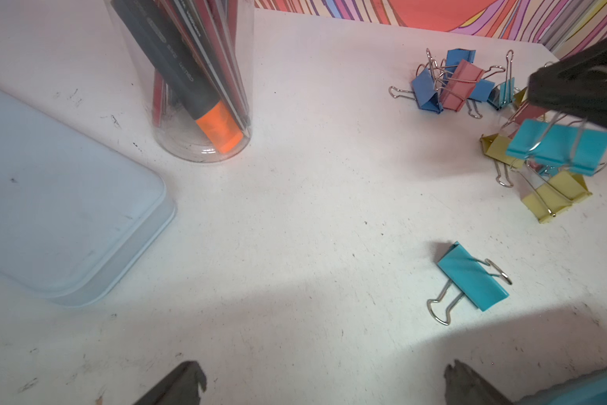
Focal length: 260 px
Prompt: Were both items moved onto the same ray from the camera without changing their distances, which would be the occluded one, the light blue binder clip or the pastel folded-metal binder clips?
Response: the pastel folded-metal binder clips

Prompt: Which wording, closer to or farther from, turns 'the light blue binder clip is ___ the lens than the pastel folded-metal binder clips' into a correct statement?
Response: closer to

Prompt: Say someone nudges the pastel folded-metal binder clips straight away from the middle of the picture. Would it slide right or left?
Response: right

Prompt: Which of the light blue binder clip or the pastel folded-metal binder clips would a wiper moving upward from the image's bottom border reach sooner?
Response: the light blue binder clip

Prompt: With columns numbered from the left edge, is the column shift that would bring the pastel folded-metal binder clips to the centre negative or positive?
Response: negative

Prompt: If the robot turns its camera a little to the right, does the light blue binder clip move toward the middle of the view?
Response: yes

